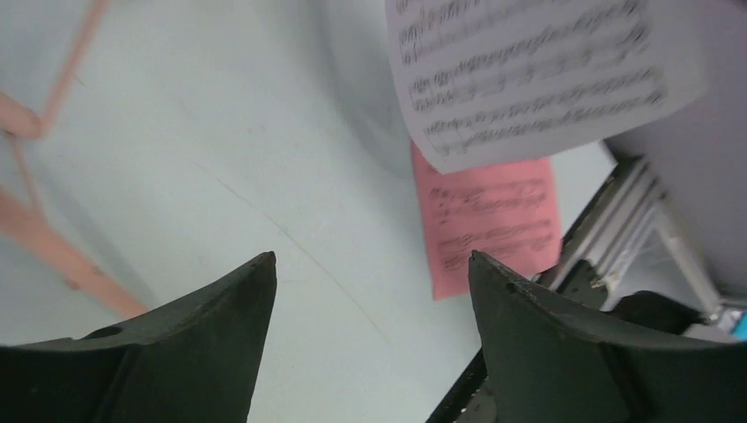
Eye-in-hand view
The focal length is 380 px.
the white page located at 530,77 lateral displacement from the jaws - 4.1 inches to the right
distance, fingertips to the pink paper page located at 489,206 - 13.9 inches
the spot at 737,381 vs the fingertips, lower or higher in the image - lower
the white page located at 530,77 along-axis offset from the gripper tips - 5.7 inches
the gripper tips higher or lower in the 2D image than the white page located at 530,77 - lower
